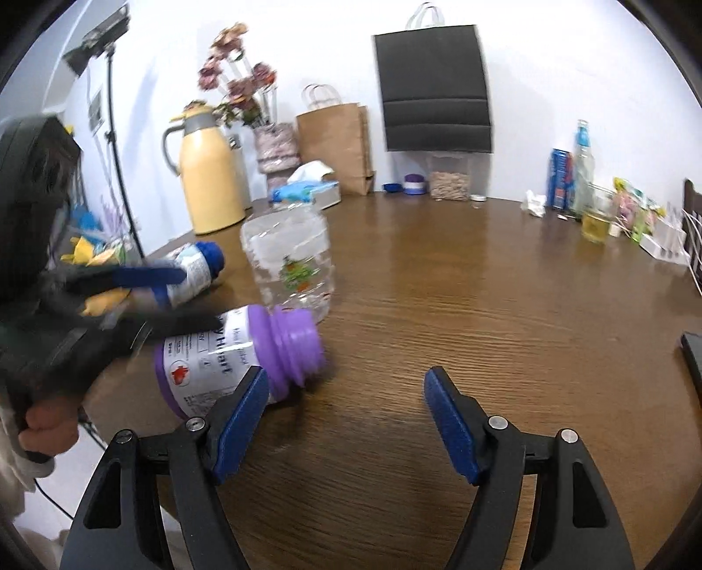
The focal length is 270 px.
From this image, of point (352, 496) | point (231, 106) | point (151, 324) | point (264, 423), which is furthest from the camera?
point (231, 106)

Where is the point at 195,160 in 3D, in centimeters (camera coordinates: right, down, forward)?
(-33.2, -29.9, 46.9)

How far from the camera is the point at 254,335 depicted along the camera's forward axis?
133mm

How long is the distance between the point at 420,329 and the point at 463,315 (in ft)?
0.147

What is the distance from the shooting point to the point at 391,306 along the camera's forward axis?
0.244 meters

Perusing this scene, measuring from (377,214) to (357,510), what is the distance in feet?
1.602

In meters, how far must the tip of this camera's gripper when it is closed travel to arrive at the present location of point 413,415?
0.055

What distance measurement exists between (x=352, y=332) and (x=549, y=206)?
0.674 meters

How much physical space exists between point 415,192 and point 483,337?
552 mm

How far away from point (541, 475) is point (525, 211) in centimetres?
60.7

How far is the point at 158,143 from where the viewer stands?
914 mm

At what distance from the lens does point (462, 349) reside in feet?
0.614

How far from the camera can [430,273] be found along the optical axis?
0.944 ft

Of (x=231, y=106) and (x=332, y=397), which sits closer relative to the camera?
(x=332, y=397)

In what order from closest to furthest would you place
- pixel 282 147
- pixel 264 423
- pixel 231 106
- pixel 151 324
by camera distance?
pixel 151 324 → pixel 264 423 → pixel 231 106 → pixel 282 147

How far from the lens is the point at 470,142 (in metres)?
0.459

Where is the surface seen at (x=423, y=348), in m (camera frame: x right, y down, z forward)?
(0.058, 0.038, 0.194)

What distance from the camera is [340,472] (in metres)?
0.120

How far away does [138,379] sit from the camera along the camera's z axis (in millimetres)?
184

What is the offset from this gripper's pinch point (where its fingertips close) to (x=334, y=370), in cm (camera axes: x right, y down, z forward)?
(-0.9, 1.6, 5.6)

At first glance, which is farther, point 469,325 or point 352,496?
point 469,325

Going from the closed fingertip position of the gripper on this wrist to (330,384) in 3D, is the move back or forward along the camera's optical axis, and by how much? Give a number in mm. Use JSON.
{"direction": "forward", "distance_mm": 45}

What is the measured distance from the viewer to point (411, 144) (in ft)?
1.724

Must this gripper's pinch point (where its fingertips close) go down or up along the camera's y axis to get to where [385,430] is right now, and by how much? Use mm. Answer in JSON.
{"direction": "down", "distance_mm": 40}

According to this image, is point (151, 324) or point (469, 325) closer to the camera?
point (151, 324)

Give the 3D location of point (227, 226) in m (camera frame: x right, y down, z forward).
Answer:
(-0.279, -0.165, 0.575)

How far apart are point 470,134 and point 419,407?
1.818 ft
